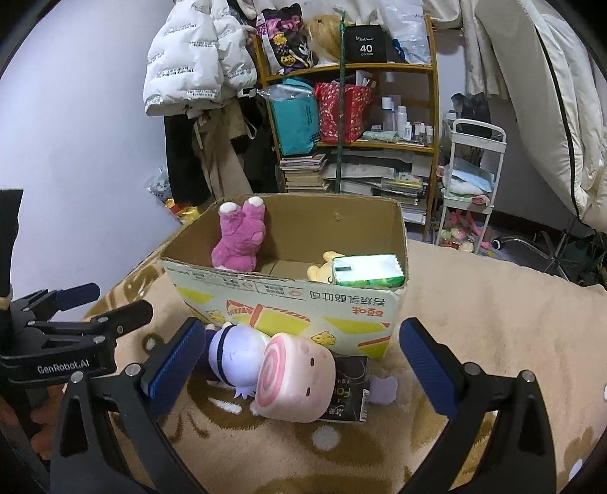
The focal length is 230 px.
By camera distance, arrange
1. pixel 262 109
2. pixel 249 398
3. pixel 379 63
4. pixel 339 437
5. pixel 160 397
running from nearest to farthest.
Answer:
pixel 160 397, pixel 339 437, pixel 249 398, pixel 379 63, pixel 262 109

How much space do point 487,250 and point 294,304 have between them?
107.7 cm

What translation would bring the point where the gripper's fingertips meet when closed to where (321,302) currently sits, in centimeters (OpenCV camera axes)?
(1.4, 0.2, 5.0)

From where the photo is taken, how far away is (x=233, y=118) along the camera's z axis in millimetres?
904

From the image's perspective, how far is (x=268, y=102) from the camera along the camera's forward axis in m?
0.812

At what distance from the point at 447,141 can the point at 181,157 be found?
111.6 cm

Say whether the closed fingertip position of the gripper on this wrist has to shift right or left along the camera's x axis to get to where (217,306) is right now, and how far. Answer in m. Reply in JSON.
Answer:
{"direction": "left", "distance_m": 0.092}

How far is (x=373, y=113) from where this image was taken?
84.5 centimetres

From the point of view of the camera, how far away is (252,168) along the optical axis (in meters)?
1.133

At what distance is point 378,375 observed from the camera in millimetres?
207

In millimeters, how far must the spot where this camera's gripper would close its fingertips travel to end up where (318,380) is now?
81

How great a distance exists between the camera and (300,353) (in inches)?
7.03

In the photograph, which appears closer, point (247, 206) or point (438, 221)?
point (247, 206)

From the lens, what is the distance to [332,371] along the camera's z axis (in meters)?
0.184

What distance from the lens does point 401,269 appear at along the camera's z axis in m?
0.180

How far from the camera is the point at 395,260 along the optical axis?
176 mm

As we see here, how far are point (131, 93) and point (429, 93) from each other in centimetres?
142.2

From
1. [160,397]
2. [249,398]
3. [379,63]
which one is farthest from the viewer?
[379,63]

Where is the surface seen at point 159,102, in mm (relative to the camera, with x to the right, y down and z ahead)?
(-458, -480, 534)

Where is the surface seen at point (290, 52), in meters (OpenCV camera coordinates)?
(-0.049, -0.794, 0.679)

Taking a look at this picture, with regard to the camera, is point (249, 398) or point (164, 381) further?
point (249, 398)

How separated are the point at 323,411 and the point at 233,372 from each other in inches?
3.55

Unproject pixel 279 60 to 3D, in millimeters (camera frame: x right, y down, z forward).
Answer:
(-92, -760, 700)

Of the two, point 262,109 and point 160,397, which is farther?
point 262,109

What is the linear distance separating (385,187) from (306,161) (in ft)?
1.146

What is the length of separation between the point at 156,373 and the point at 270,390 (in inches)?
4.90

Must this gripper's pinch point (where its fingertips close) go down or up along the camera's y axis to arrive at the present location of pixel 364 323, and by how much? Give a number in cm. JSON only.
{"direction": "down", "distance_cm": 2.2}
